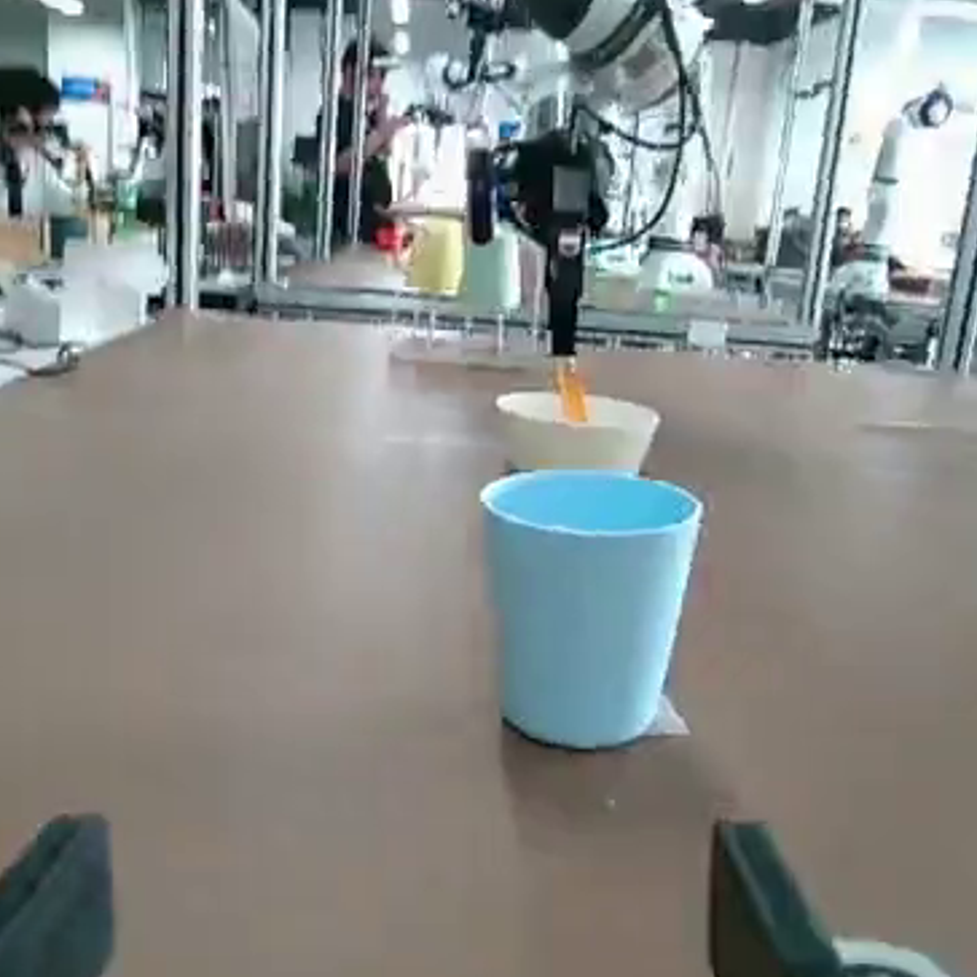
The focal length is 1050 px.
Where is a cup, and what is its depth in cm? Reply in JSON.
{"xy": [589, 610], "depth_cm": 34.0}
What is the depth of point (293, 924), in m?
0.269
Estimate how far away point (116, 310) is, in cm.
131.8
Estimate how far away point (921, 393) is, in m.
1.283
